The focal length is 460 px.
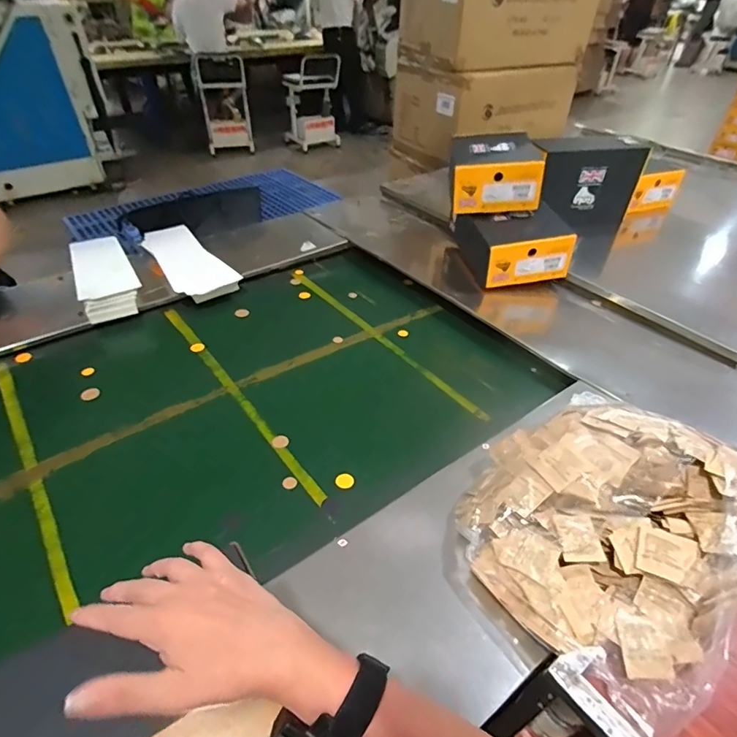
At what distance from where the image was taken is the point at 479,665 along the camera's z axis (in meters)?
0.512

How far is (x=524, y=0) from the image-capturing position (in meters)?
1.833

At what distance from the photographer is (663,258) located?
210.7 cm

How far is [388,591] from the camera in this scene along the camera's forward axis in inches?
22.65

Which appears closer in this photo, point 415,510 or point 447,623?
point 447,623

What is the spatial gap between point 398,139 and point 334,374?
1.824 meters

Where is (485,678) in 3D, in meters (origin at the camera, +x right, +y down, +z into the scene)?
(0.133, 0.353, 0.499)

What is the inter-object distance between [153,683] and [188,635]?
0.108 ft

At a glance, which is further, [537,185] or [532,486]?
[537,185]

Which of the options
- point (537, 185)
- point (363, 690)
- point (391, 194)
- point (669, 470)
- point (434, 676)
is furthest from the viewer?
point (391, 194)

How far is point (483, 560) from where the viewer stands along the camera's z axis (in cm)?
56.4

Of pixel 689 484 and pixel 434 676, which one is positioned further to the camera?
pixel 689 484

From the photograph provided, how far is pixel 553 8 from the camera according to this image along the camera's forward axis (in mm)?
1928

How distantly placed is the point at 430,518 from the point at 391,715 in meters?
0.399

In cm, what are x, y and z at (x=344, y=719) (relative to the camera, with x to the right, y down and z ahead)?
(-1.5, 22.0, 27.1)

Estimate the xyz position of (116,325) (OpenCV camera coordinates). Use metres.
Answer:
(-0.593, -0.097, 1.074)

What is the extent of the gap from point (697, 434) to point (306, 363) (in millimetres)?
678

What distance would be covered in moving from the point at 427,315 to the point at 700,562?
2.456ft

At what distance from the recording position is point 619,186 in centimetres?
138.1

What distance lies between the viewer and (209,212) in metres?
1.426

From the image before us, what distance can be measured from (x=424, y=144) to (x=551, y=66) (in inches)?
23.63

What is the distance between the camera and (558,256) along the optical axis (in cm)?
111.3

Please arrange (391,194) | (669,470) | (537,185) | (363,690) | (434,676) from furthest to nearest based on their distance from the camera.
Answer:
(391,194), (537,185), (669,470), (434,676), (363,690)
